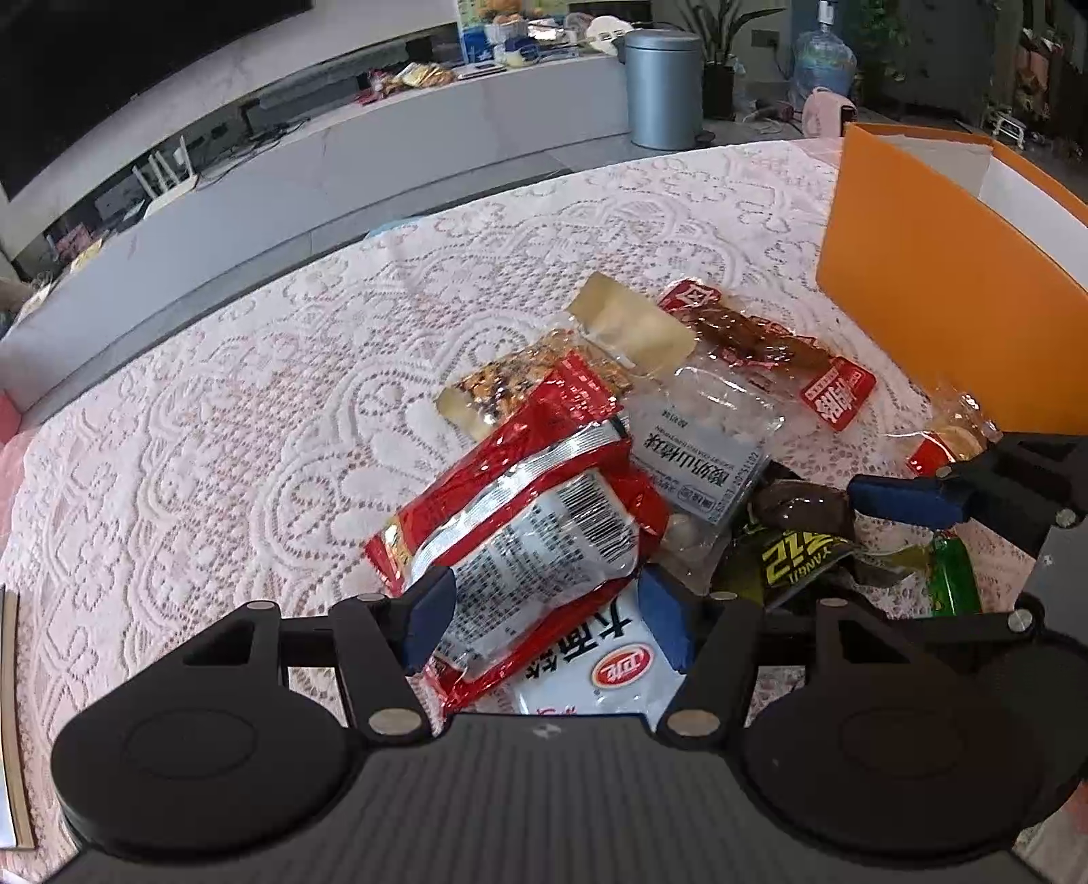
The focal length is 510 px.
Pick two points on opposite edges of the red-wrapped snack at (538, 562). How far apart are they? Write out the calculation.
Real size ≈ 7.3 cm
Edge pixels: (455, 464), (584, 616)
Size in the image = √((584 - 455)² + (616 - 464)²) = 199 px
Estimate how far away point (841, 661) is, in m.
0.067
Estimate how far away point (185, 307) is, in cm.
123.2
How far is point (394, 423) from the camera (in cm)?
25.9
